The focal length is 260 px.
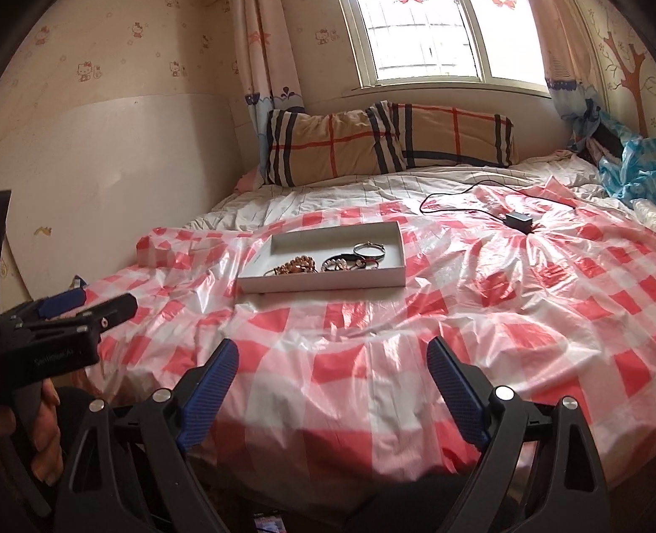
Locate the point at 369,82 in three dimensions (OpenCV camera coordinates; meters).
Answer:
(0.213, -0.980, 1.110)

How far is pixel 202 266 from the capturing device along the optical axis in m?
0.57

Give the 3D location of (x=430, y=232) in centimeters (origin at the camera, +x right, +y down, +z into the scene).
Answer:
(20.8, -7.0, 49.7)

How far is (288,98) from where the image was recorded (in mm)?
1113

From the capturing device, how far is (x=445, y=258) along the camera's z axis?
39.3cm

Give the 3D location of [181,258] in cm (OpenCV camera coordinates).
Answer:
(-38.7, -2.4, 60.8)

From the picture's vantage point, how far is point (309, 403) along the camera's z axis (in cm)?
19.9

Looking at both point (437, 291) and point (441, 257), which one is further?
point (441, 257)

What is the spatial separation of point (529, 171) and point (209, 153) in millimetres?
1508

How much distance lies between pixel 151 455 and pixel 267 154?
1290 millimetres

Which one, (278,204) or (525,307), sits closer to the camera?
(525,307)

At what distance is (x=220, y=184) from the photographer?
49.05 inches

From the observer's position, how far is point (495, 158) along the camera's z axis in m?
0.92

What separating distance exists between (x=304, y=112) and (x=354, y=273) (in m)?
1.13

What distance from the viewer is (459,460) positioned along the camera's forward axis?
0.14 m

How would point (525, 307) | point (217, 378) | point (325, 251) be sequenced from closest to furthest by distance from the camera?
1. point (217, 378)
2. point (525, 307)
3. point (325, 251)

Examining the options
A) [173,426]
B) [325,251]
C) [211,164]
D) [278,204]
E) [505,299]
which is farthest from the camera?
[211,164]

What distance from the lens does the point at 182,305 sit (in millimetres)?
423

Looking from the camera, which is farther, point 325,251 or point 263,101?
point 263,101

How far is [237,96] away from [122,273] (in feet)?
3.95

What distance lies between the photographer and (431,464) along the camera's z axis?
14.3 cm

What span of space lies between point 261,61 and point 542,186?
1.34 meters

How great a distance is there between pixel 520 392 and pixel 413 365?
112mm
